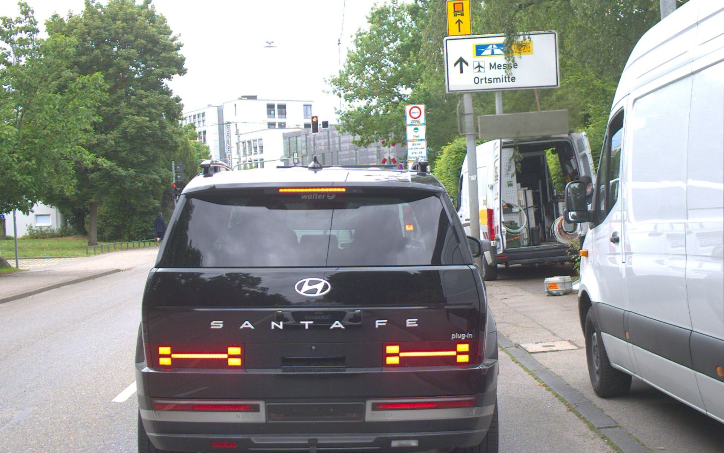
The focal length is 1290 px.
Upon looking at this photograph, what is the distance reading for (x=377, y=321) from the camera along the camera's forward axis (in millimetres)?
5973

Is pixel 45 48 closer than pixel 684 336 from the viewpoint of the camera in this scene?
No

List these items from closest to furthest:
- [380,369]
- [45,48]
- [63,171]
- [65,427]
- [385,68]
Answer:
[380,369] < [65,427] < [45,48] < [63,171] < [385,68]

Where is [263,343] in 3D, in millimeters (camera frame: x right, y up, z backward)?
(-449, -560, -6014)

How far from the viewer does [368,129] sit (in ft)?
213

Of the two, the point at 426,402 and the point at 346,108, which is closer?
the point at 426,402

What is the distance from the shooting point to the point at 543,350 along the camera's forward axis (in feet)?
42.7

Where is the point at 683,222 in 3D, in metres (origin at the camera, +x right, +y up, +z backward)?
(1.77, 0.00, -7.07)

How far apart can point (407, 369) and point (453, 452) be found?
44 cm

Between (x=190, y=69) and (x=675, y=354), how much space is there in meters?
54.5

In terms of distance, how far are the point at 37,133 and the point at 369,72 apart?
28888mm

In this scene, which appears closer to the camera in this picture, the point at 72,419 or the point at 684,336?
the point at 684,336

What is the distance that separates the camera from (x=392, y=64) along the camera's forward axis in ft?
208

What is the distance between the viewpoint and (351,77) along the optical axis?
6275cm

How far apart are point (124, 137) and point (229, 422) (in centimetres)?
5289

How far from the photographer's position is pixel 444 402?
6012 mm

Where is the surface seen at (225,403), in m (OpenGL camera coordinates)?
(-0.62, -0.84, -5.99)

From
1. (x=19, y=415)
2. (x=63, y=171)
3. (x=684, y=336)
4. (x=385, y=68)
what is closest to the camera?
(x=684, y=336)

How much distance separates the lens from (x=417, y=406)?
19.7 feet

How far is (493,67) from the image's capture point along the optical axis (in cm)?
2287

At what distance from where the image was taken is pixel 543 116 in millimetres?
22734

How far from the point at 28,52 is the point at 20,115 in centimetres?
306

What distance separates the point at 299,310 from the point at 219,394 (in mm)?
550
